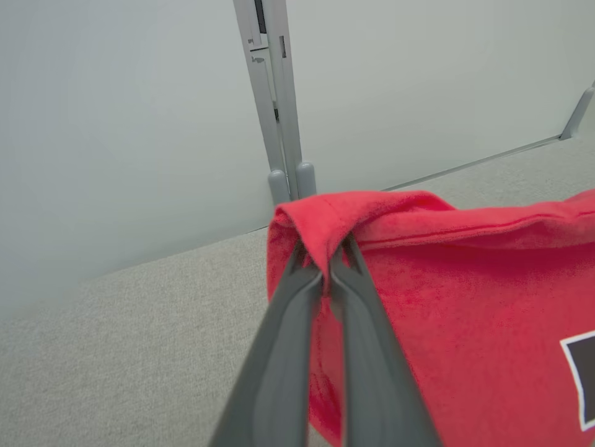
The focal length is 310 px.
[request] What's the range from the camera to pixel (196, 297)? Report lengths in inches. Number only.
[reply] 12.5
[request] Find a grey metal post. Give the pixel, then the depth in inches.
[reply] (282, 93), 21.8 in
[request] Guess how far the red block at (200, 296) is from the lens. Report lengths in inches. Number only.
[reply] Not visible.
[request] Pixel (561, 71) and pixel (265, 77): which one is nearer to the camera?
[reply] pixel (265, 77)
